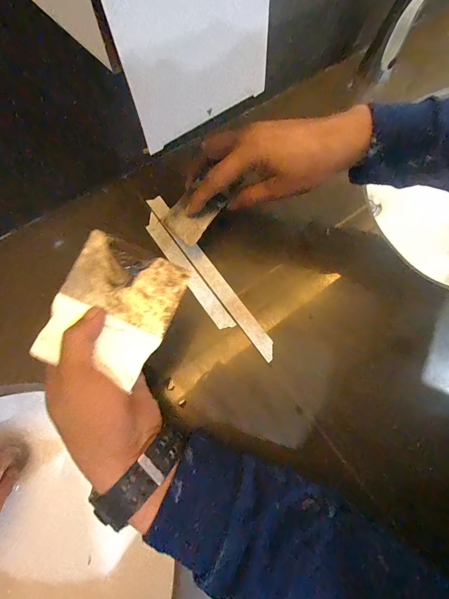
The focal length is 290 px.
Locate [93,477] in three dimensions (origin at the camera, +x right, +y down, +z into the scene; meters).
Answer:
(-0.085, 0.116, 0.187)

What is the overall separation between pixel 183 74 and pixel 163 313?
17.0 cm

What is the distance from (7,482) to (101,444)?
339 mm

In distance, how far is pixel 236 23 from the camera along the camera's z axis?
0.643 ft

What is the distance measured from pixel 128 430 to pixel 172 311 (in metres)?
0.091

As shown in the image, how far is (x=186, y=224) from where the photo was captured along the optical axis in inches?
12.09

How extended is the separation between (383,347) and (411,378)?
0.043 metres

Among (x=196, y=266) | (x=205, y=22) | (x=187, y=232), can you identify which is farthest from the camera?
(x=196, y=266)

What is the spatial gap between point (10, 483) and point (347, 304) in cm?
52.3

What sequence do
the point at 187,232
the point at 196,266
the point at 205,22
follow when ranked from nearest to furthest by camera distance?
the point at 205,22 < the point at 187,232 < the point at 196,266

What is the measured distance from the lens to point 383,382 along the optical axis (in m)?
0.328

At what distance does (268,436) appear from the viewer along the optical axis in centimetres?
28.1

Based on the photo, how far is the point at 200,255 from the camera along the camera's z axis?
0.341 m

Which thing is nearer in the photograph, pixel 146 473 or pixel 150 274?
pixel 146 473

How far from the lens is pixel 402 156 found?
26.1cm

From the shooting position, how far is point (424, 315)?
0.346 meters

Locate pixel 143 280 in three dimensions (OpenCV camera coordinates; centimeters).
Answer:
(-6.6, -1.5, 23.3)

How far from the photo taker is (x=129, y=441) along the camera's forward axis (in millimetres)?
196

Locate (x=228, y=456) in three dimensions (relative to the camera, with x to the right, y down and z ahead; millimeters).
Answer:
(3, 130, 237)

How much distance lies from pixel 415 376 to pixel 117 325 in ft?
1.075

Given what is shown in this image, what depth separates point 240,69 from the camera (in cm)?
21.9

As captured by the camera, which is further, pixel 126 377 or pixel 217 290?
pixel 217 290

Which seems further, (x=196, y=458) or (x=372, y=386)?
(x=372, y=386)
